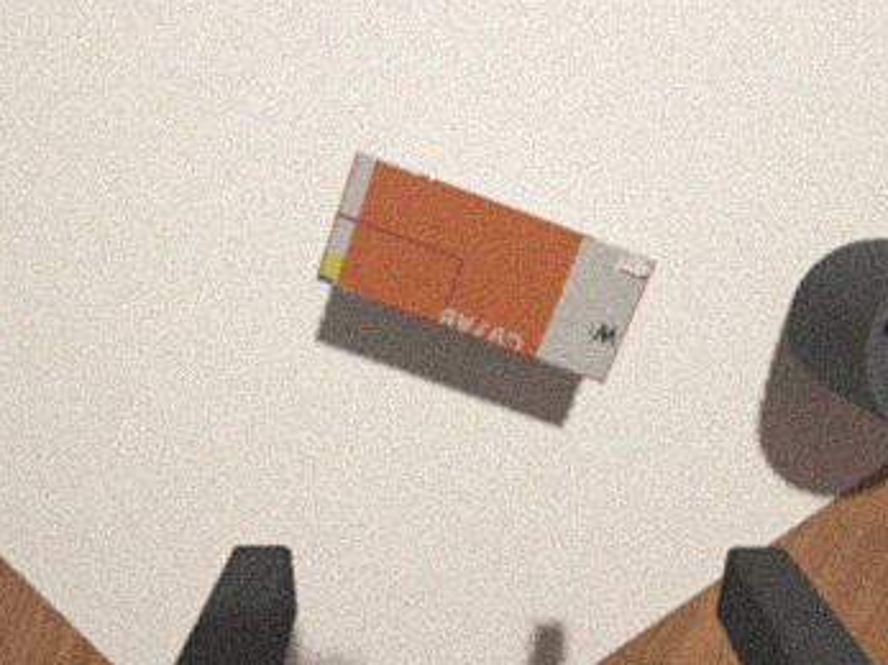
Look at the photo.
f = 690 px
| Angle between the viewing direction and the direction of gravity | 11 degrees |
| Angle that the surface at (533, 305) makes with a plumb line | 90 degrees |
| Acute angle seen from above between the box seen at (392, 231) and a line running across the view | 20 degrees |
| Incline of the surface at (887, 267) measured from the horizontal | 89 degrees |
